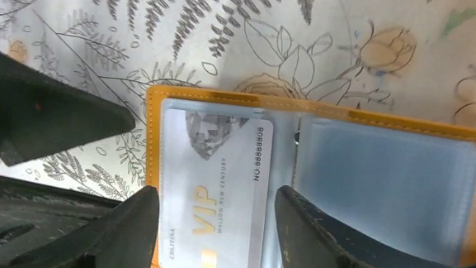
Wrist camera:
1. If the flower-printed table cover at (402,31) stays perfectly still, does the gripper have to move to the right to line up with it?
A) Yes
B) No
A)
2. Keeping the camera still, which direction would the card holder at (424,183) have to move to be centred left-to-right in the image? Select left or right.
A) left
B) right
A)
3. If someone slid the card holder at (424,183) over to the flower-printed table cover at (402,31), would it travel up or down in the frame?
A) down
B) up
B)
